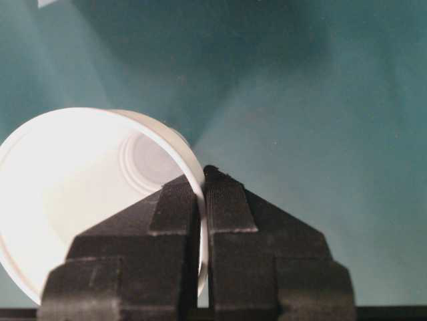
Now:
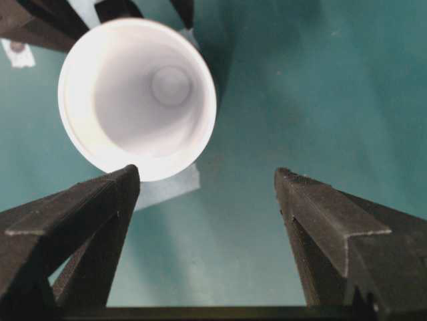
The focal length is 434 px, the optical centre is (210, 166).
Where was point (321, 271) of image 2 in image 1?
on the gripper
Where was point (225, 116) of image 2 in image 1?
[189, 71]
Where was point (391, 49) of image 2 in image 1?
out of view
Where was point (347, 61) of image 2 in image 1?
out of view
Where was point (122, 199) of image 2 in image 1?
on the gripper
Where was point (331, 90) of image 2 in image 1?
[338, 34]
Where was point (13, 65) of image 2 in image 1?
out of view
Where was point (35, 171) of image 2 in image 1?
out of view
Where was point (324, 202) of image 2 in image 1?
on the gripper
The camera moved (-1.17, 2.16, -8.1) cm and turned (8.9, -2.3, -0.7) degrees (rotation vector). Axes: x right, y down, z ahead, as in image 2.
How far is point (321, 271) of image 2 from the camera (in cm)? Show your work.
Same point in image 1: it moves with the camera, so can't triangulate
Depth by eye ~ 11.9 cm
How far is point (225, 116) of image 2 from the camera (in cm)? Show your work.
Same point in image 1: (189, 71)
Lens distortion: small
Corrected for the turn = (189, 71) rotated by (-8.9, 2.3, 0.7) degrees = (207, 140)
Parallax in y = 140 - 116 = 24 px
Pixels from centre = 140 - 166 = -26 px
Depth = (focal length * move down - pixels from centre * move ahead) / parallax = (434 * 2.16 - (-26) * (-8.1)) / 24 = (937.44 - 210.6) / 24 = 726.84 / 24 = 30.3 cm
